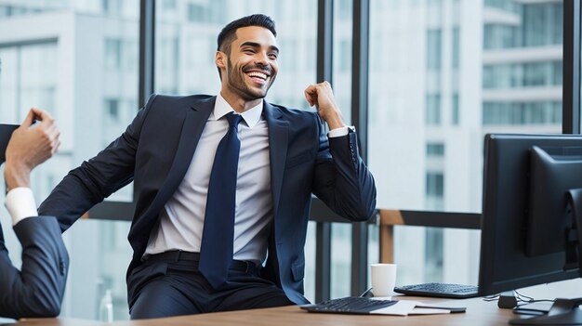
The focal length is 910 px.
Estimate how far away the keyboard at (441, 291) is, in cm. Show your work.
Opposite edges: (395, 287), (478, 292)
Physical size ≈ 22.3 cm
Size in pixels = sqrt((478 - 395)^2 + (292 - 287)^2) = 83 px
Distance = focal length * physical size / size in pixels = 910 * 22.3 / 83 = 244.5 cm
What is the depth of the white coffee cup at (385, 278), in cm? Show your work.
Opposite edges: (383, 263), (383, 297)
Physical size ≈ 9.0 cm
Size in pixels = 297 - 263 = 34 px
Distance = focal length * physical size / size in pixels = 910 * 9.0 / 34 = 240.9 cm
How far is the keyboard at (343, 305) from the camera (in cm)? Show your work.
Opposite edges: (301, 306), (389, 306)
Physical size ≈ 20.5 cm
Size in pixels = 389 - 301 = 88 px
Distance = focal length * physical size / size in pixels = 910 * 20.5 / 88 = 212.0 cm
